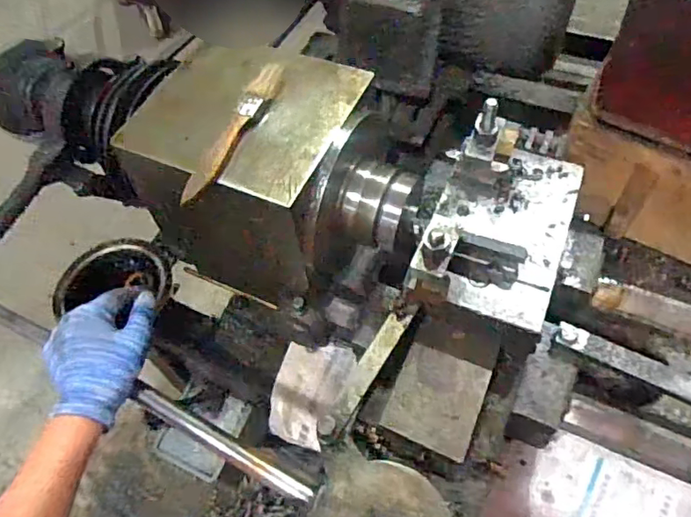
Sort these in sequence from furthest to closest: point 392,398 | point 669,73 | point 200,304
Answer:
point 200,304 → point 669,73 → point 392,398

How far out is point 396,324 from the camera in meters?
0.471

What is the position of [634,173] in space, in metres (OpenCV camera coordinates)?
(0.317, -0.096, 0.609)

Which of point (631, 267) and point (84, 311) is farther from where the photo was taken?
point (631, 267)

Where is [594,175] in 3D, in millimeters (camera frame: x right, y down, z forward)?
(286, -99, 636)

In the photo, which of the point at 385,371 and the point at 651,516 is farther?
the point at 651,516

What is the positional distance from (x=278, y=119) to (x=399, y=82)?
0.915ft

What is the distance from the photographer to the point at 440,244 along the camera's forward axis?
0.424 metres

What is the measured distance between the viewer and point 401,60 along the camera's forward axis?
0.644 meters

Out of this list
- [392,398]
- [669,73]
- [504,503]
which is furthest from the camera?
[504,503]

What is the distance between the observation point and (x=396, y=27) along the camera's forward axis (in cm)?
61.4

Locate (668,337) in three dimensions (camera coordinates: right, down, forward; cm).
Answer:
(29.6, 6.9, 52.8)

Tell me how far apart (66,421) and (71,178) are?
234 mm

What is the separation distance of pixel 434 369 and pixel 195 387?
35.1 cm

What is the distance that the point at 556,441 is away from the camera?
553 millimetres

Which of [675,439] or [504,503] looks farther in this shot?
[504,503]

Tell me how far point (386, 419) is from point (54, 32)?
625 mm

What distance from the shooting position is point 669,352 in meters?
0.529

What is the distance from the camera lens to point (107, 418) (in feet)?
1.510

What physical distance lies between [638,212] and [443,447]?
396 mm

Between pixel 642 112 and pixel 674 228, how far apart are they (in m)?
0.173

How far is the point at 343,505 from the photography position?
41.8 centimetres

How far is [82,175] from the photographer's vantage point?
21.57 inches
